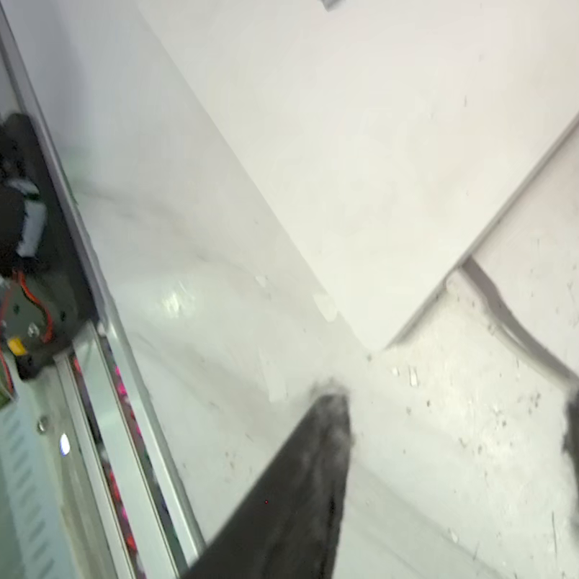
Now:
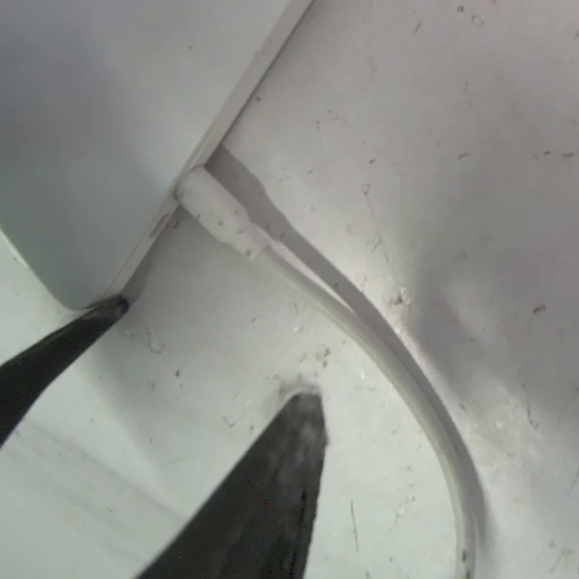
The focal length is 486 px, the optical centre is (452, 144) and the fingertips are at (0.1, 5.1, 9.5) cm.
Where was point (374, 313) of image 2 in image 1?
[570, 372]
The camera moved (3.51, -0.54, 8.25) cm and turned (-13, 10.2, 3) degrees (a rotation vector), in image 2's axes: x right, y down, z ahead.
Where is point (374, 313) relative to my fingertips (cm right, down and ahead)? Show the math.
Match in image 1: (570, 372)
Lens distortion: small
Corrected for the turn = (570, 372) rotated by (13, -10.2, -3) degrees = (484, 241)
Parallax in x = 484 - 374 = 110 px
Pixels from centre = 484 - 452 = 32 px
Depth = (focal length * move right - pixels from centre * move ahead) / parallax = (486 * 3.51 - 32 * 8.25) / 110 = (1705.86 - 264) / 110 = 1441.86 / 110 = 13.1 cm
Right of the camera ≈ -2.1 cm
Down from the camera ≈ 4.3 cm
Offset = (right, down, depth) - fingertips = (-2.1, 4.3, 13.1) - (0.1, 5.1, 9.5) = (-2.2, -0.8, 3.6) cm
Between the fingers? no
